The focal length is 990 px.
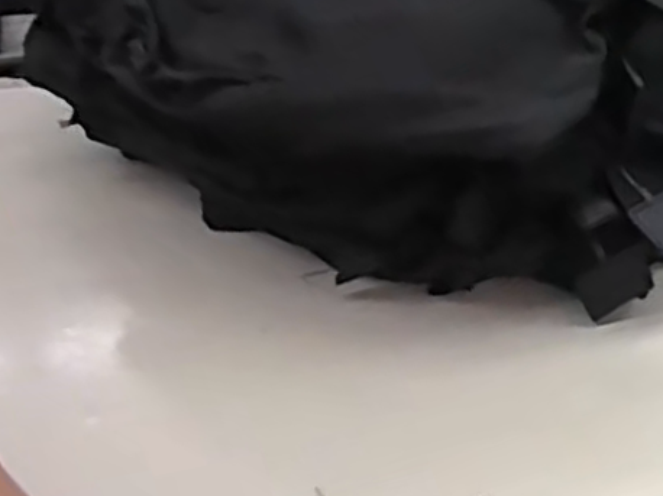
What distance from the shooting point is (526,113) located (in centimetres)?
40.5

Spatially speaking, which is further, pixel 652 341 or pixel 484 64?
pixel 652 341

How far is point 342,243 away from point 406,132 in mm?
86

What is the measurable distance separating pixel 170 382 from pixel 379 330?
0.329 ft

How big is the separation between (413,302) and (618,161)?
0.395ft

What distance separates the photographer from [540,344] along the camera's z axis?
472mm

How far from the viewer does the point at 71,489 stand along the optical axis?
0.42m

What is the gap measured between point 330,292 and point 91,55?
15.8 cm

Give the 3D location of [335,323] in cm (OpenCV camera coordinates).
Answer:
(0.2, 3.6, 47.7)

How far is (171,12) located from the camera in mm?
477

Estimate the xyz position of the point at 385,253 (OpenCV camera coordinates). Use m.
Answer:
(0.026, 0.003, 0.469)

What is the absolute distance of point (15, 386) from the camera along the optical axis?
45.4 centimetres

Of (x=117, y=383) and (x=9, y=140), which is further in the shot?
(x=9, y=140)

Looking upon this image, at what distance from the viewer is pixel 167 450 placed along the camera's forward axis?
43.6cm

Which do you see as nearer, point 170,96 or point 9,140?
point 170,96

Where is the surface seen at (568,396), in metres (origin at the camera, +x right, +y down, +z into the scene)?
(0.109, 0.069, 0.452)

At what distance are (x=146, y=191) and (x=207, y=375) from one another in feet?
0.42

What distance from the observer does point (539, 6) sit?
17.68 inches

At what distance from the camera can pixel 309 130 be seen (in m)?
0.42

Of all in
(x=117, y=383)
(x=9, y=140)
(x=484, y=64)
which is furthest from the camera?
(x=9, y=140)

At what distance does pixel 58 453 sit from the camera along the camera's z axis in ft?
1.42

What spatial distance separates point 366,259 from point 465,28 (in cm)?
12.0

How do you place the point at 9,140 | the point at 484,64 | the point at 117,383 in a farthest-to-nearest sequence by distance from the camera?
the point at 9,140 → the point at 117,383 → the point at 484,64
